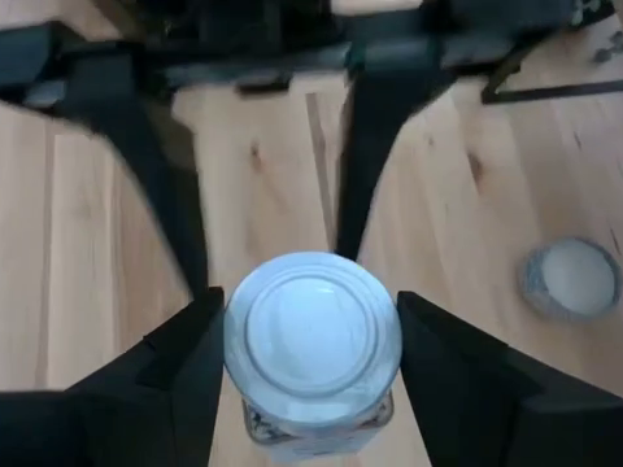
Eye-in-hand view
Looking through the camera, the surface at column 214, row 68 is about 0.138 m away.
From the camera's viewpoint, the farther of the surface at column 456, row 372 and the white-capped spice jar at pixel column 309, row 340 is the white-capped spice jar at pixel column 309, row 340.
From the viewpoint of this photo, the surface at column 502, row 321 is 0.336 m away.
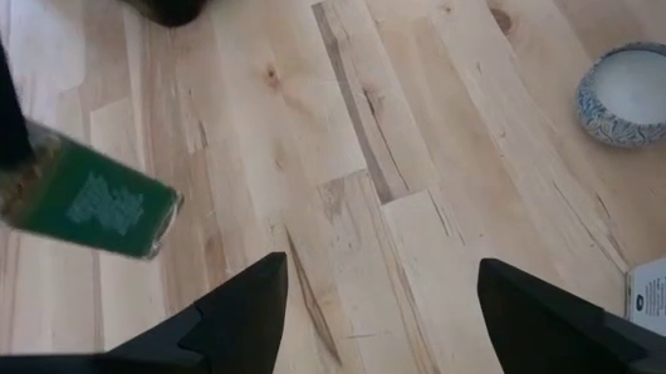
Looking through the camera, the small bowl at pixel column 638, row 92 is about 0.236 m away.
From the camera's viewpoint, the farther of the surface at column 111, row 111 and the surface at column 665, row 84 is the surface at column 111, row 111.
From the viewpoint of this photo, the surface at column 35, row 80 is 0.410 m away.
